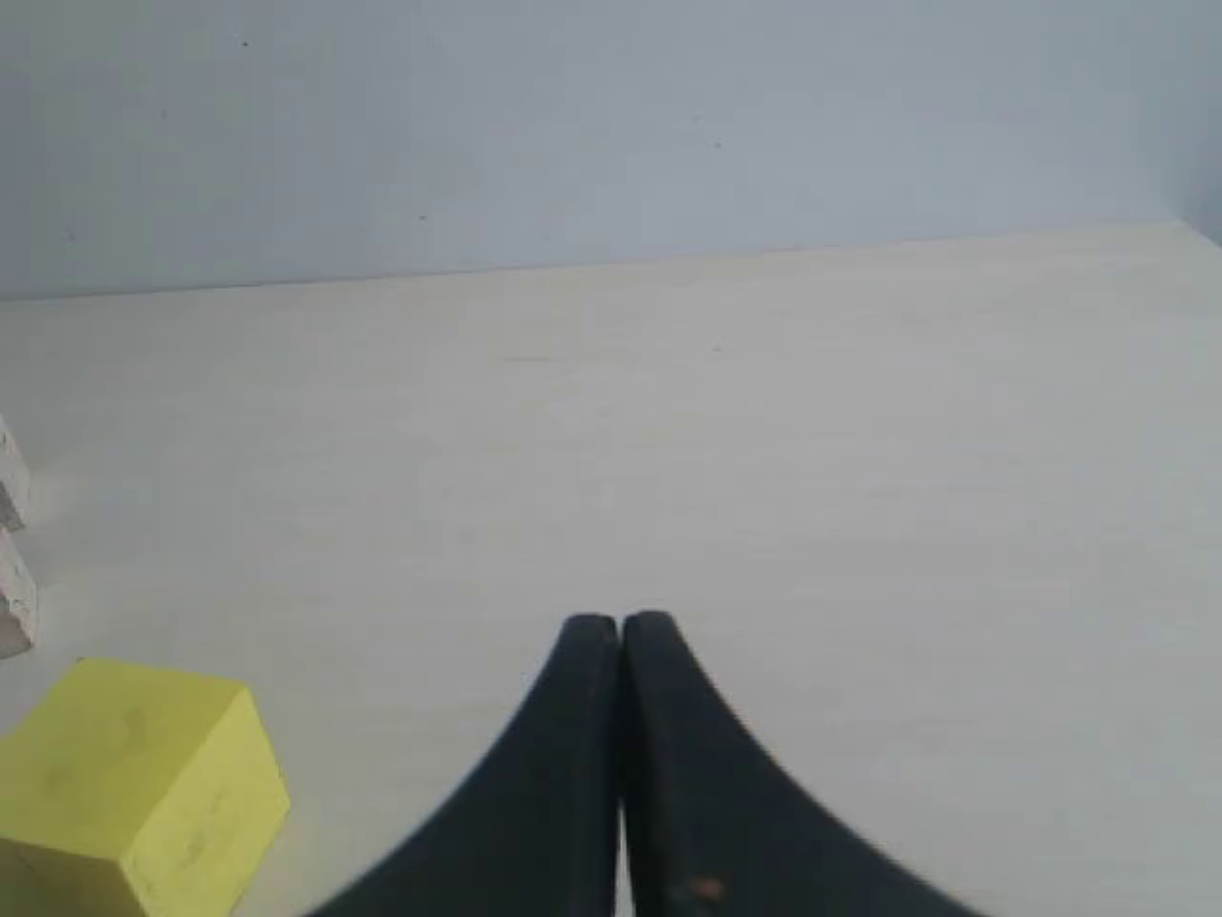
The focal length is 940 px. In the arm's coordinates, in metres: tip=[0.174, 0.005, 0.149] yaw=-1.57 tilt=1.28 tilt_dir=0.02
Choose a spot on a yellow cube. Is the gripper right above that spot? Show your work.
Yellow cube: at (142, 784)
Spot straight below the gripper: below the picture
Error right in the picture ~ -0.132 m
Error up in the picture ~ 0.071 m
Picture right, in the arm's axes = (cos(yaw), sin(yaw)) = (cos(-1.57), sin(-1.57)) = (0.001, -1.000)
Picture up, in the arm's axes = (-sin(yaw), cos(yaw)) = (1.000, 0.001)
Move = error right * picture right + error up * picture up = -0.132 * (0.001, -1.000) + 0.071 * (1.000, 0.001) = (0.071, 0.132) m
New position = tip + move = (0.174, 0.005) + (0.071, 0.132) = (0.245, 0.137) m
Distance to move = sqrt(0.071**2 + 0.132**2) = 0.150 m
Lined up (within 0.02 m)? 0.150 >= 0.02, so no
